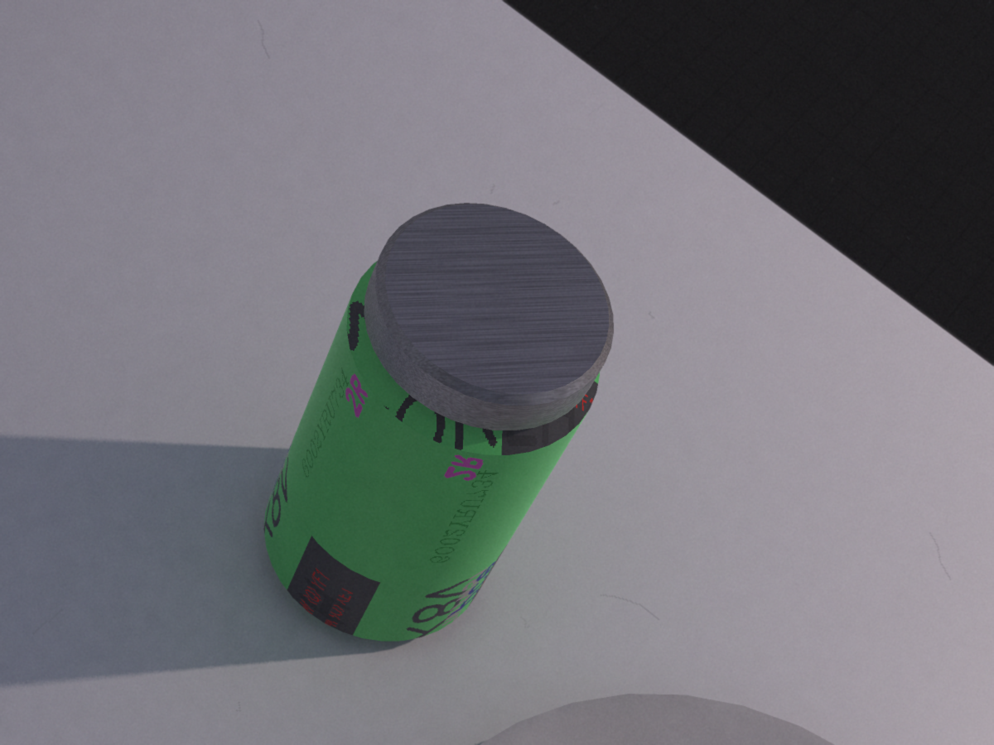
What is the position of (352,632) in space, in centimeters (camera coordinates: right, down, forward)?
(-4.0, 7.2, 56.2)

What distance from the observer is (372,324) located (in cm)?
48.5

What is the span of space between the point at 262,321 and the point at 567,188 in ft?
0.42

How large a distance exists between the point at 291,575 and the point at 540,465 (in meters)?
0.09

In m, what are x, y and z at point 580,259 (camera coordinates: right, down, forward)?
(0.021, -0.028, 0.505)

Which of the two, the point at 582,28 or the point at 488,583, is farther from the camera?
the point at 582,28

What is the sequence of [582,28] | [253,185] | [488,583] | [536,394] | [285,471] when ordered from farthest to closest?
[582,28], [253,185], [488,583], [285,471], [536,394]

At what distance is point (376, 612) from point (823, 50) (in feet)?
4.93

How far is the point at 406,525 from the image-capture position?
516mm

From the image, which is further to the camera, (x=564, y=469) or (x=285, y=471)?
(x=564, y=469)

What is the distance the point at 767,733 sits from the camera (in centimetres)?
57.2

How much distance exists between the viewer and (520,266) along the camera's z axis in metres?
0.50

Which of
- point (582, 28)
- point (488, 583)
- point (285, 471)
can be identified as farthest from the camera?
point (582, 28)

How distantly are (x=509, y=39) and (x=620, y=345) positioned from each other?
134mm

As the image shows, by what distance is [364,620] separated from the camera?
55.6 cm

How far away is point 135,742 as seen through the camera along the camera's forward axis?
1.747 feet

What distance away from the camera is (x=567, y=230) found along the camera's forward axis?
2.238 ft

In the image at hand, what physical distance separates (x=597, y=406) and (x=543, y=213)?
0.08 metres

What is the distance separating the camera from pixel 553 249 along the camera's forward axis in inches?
19.87

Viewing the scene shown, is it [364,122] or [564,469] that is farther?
[364,122]

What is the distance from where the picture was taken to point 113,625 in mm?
550

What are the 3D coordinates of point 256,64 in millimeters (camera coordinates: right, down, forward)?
(-81, -104, 683)

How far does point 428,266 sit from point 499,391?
0.125ft
